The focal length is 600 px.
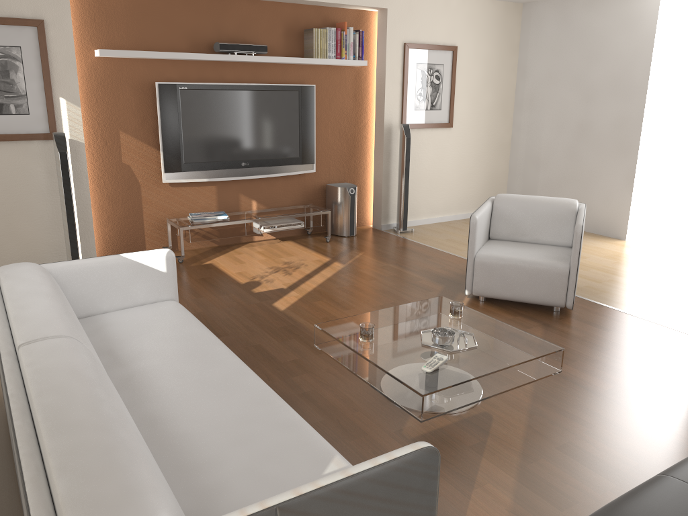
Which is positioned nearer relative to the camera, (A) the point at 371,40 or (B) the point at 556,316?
(B) the point at 556,316

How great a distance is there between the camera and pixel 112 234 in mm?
5367

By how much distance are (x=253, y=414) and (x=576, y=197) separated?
564cm

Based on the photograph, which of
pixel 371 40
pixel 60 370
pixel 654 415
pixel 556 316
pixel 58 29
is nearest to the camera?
pixel 60 370

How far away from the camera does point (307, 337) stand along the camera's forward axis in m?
3.76

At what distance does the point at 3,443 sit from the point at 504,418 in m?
2.28

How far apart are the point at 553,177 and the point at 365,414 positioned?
503 cm

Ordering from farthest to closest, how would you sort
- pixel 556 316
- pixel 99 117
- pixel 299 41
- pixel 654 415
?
pixel 299 41
pixel 99 117
pixel 556 316
pixel 654 415

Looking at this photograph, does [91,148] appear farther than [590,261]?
No

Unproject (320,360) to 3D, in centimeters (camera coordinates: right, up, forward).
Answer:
(-13, -59, 345)

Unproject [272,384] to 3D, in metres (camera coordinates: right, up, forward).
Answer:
(-0.38, -0.67, 3.16)

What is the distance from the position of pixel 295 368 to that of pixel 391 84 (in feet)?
12.8

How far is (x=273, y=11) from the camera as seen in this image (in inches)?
224

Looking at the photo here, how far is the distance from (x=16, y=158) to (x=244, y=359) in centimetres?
265

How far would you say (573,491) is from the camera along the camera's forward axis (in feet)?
7.69

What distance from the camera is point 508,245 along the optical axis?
4565mm

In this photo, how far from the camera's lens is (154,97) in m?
5.28

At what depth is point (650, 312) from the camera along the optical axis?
4272mm

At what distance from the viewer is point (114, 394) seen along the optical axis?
1.73m

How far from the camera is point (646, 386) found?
3.19 m

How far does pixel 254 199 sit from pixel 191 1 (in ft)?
6.24

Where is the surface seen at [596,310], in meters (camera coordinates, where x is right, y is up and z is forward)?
(1.82, -0.38, 4.29)

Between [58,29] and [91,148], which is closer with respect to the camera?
[58,29]
